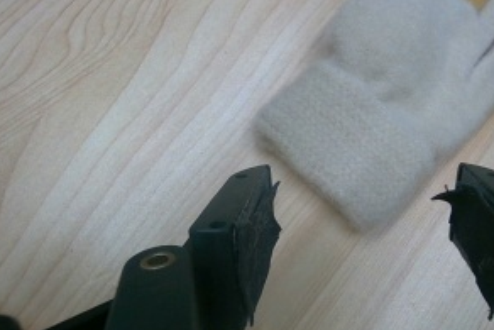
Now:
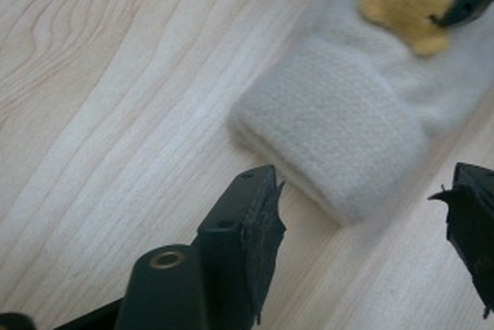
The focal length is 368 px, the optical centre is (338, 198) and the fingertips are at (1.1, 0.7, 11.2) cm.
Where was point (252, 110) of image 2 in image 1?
[269, 122]
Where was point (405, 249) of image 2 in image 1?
[428, 262]
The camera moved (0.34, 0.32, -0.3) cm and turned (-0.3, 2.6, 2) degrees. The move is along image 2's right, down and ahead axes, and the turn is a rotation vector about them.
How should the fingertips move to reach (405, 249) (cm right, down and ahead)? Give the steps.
In image 1: (428, 262)
Lens distortion: small
Corrected for the turn = (428, 262) rotated by (0.3, -2.6, -2) degrees = (413, 257)
Shift in x = 413 - 405 = 8 px, too small to triangulate
Depth by eye ≈ 17.6 cm
Right of the camera = (x - centre x) · depth / focal length = (405 - 338) · 17.6 / 368 = 3.2 cm
Down from the camera = (y - centre y) · depth / focal length = (249 - 198) · 17.6 / 368 = 2.4 cm
From the fingertips = (right, down, depth) - fingertips = (3.2, 2.4, 17.6) - (1.1, 0.7, 11.2) = (2.1, 1.7, 6.4) cm
Between the fingers? no
